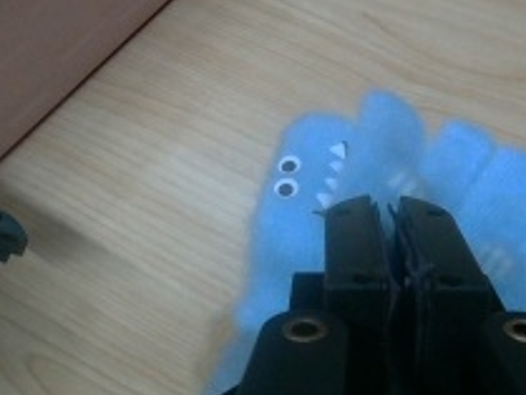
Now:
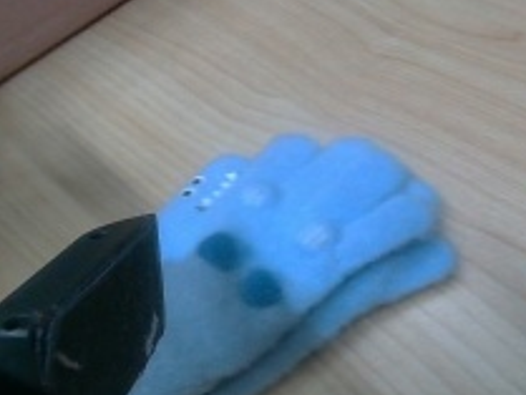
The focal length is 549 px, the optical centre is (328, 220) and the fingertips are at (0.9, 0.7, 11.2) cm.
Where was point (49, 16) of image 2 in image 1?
[33, 92]
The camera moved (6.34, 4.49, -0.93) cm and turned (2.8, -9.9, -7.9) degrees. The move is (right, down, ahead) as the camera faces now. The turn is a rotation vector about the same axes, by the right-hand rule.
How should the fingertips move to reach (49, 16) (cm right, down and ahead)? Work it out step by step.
Match in image 1: (33, 92)
Lens distortion: small
Without the rotation = (33, 92) rotated by (-2.8, 9.9, 7.9) degrees = (165, 98)
Parallax in x = 165 − 49 = 116 px
Pixels from centre = 165 − 328 = -163 px
Depth = (focal length × move right − pixels from centre × move ahead) ÷ parallax = (549 × 6.34 − (-163) × (-0.93)) ÷ 116 = (3480.66 − 151.59) ÷ 116 = 3329.07 ÷ 116 = 28.7 cm
Right of the camera ≈ -14.8 cm
Down from the camera ≈ -10.8 cm
Offset = (right, down, depth) − fingertips = (-14.8, -10.8, 28.7) − (0.9, 0.7, 11.2) = (-15.7, -11.5, 17.5) cm
If I closed now, would that point be between the fingertips? no
